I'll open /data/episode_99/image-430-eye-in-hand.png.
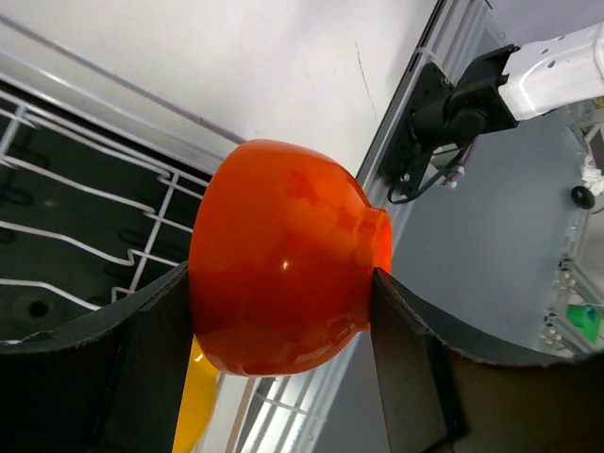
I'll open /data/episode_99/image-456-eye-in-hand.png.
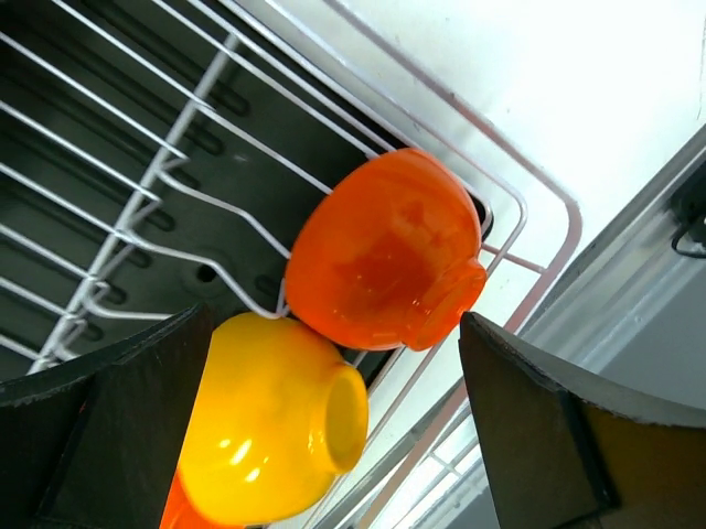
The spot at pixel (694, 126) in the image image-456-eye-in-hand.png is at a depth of 14.4 in.
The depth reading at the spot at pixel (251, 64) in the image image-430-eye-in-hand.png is 15.7 in.
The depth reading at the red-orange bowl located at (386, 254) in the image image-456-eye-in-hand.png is 7.3 in.
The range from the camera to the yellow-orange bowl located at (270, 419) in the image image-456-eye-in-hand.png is 7.4 in.
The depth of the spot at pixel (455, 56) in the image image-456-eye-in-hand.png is 12.4 in.
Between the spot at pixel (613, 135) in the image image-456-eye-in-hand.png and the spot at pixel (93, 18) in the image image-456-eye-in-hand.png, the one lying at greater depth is the spot at pixel (613, 135) in the image image-456-eye-in-hand.png.
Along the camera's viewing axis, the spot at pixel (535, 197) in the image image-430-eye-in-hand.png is 27.2 in out.
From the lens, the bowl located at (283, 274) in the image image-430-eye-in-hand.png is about 5.0 in away.
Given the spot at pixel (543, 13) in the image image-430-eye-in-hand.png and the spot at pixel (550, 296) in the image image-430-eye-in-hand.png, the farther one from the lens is the spot at pixel (550, 296) in the image image-430-eye-in-hand.png.
